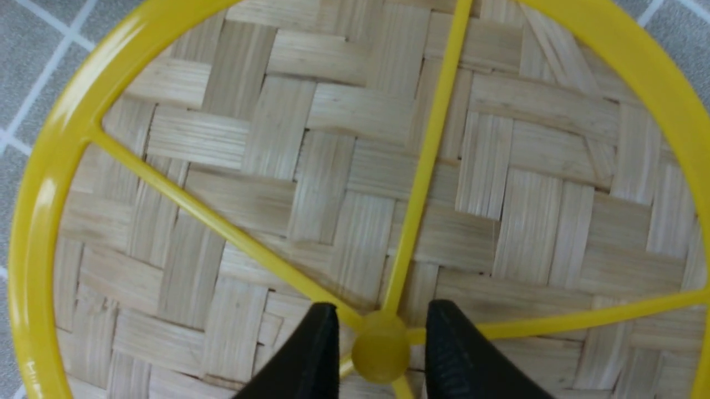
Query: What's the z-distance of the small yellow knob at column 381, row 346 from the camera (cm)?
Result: 11.9
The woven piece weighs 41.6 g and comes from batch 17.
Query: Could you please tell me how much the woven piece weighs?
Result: 41.6 g
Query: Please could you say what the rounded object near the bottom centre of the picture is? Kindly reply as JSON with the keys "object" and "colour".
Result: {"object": "round knob", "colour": "yellow"}
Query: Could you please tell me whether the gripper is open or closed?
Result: The gripper is partly open, with a gap between its two fingers.
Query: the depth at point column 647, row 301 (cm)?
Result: 14.2
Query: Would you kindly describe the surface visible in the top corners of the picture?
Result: A grey surface with pale lines
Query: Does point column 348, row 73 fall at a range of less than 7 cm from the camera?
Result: No
